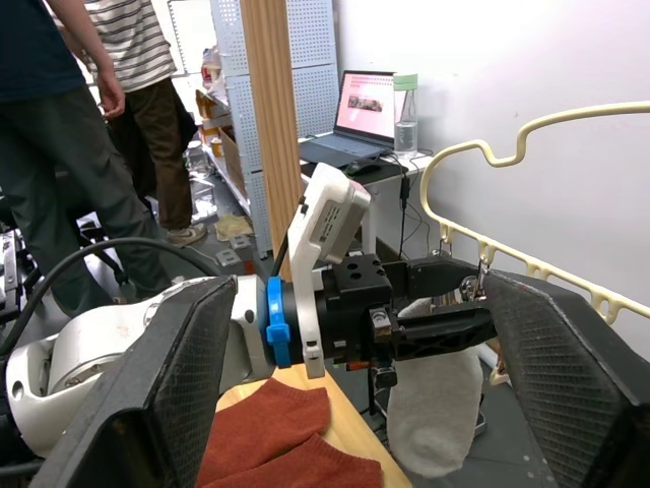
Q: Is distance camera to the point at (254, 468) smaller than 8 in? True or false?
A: False
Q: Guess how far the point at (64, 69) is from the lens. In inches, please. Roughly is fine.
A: About 40 in
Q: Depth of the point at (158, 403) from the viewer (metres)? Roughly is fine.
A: About 0.06 m
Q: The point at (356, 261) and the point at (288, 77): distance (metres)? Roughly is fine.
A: About 0.20 m
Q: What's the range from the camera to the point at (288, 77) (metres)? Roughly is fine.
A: About 0.34 m
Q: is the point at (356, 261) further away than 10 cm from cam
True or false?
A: True
